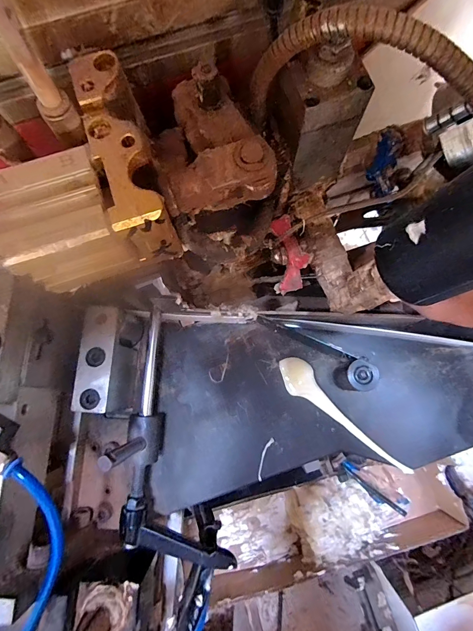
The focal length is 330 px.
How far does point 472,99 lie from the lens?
0.422ft

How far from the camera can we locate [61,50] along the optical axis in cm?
15.9

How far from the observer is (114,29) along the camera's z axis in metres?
0.158

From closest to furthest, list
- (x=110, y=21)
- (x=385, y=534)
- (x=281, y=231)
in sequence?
(x=110, y=21), (x=281, y=231), (x=385, y=534)

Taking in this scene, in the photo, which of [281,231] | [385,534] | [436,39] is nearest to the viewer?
[436,39]

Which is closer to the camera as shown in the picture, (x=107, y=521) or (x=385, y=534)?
(x=107, y=521)

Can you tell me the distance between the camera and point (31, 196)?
139 millimetres

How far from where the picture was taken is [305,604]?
52.1cm

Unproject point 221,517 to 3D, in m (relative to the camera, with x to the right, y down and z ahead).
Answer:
(-0.023, 0.326, 0.524)

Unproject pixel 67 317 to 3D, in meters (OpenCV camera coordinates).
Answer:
(-0.121, 0.001, 0.234)

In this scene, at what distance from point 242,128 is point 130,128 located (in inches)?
2.15

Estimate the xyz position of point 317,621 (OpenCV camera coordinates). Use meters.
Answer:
(0.130, 0.488, 0.515)

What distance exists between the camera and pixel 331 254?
21.1 cm

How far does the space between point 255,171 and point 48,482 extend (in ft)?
0.898

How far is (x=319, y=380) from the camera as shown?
289 mm

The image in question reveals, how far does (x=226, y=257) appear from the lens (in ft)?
0.617

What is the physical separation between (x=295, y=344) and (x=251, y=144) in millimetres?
188

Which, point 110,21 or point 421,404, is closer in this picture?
point 110,21

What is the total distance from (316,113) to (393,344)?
0.701ft

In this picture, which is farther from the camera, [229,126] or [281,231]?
[281,231]

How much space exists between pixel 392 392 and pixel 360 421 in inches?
1.54

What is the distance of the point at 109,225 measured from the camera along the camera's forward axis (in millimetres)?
134

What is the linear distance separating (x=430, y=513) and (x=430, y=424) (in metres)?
0.358
